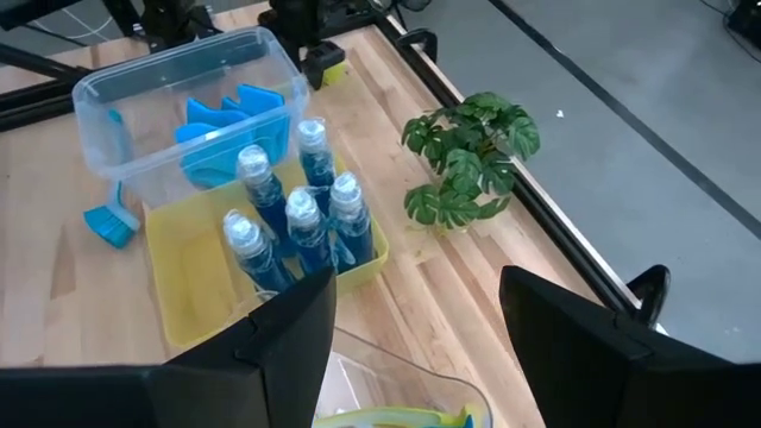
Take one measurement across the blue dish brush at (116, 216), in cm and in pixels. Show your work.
Physical span ≈ 5.7 cm
Edge pixels: (104, 204), (133, 234)
Span in pixels = √((133 − 104)² + (234 − 204)²) = 42 px
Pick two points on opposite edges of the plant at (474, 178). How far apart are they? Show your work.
Physical span ≈ 15.5 cm
Edge pixels: (448, 108), (489, 218)
Span in pixels = √((489 − 448)² + (218 − 108)²) = 117 px
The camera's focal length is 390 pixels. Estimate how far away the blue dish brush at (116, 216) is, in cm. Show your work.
Depth = focal length × physical span / span in pixels = 390 × 5.7 / 42 = 52.9 cm
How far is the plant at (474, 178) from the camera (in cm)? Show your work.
Depth = focal length × physical span / span in pixels = 390 × 15.5 / 117 = 51.7 cm
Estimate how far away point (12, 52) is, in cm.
56.3
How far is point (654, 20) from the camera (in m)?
2.228
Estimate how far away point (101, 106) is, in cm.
49.8
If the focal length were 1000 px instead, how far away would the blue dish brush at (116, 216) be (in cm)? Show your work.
Depth = focal length × physical span / span in pixels = 1000 × 5.7 / 42 = 135.7 cm
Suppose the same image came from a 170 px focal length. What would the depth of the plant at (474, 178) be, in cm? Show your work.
Depth = focal length × physical span / span in pixels = 170 × 15.5 / 117 = 22.5 cm
